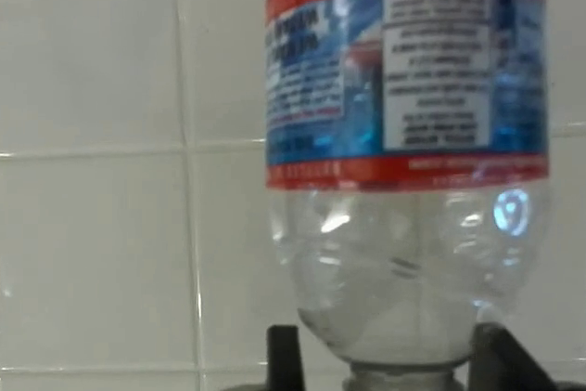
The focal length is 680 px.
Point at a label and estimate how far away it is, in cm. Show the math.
Pixel: (406, 26)
Endpoints: (267, 69), (543, 65)
Apparent size = sqrt((543 - 267)^2 + (69 - 65)^2) = 276 px
True size: about 5.7 cm
Distance from the camera = focal length * true size / apparent size = 680 * 5.7 / 276 = 14.0 cm
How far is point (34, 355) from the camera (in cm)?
34.7
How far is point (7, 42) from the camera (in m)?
0.328
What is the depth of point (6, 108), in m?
0.332
